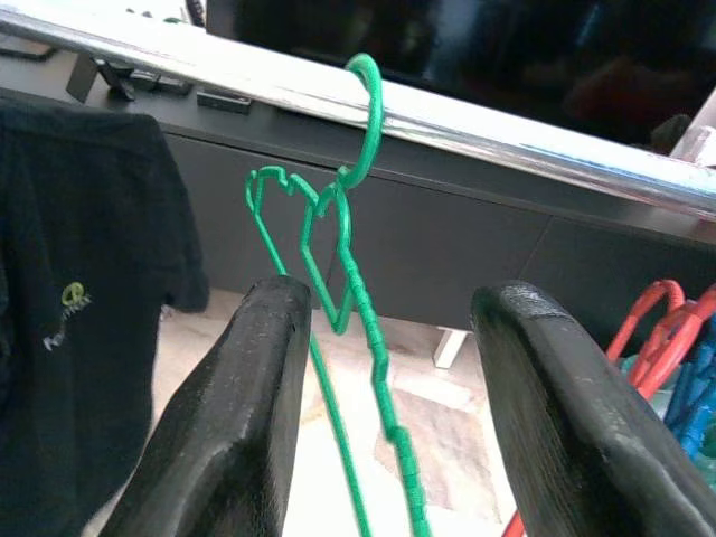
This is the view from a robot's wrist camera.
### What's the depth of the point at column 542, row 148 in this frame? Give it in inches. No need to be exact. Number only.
8

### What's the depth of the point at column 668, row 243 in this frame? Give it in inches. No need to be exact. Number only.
33

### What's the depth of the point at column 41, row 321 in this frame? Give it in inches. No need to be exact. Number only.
13

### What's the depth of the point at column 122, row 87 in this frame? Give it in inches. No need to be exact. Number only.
30

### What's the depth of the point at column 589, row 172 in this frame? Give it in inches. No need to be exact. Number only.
8

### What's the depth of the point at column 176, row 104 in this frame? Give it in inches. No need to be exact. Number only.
31

